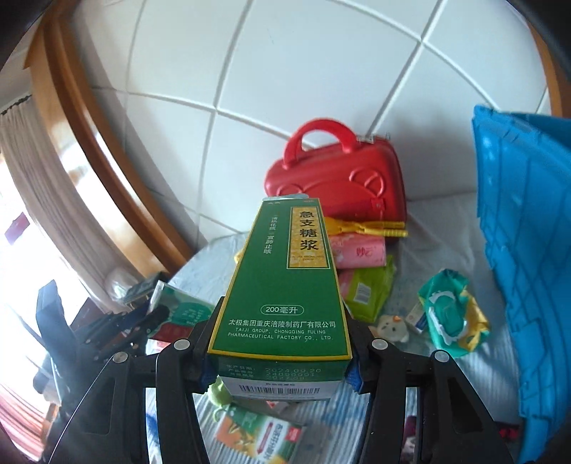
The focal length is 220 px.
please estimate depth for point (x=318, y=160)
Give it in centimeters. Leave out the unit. 40.7
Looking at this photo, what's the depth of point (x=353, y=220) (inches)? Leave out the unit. 17.3
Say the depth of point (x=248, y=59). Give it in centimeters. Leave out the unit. 41.1
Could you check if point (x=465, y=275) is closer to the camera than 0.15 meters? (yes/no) no
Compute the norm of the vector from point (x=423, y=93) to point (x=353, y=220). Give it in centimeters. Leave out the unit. 38.1
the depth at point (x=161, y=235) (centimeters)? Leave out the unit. 81.6
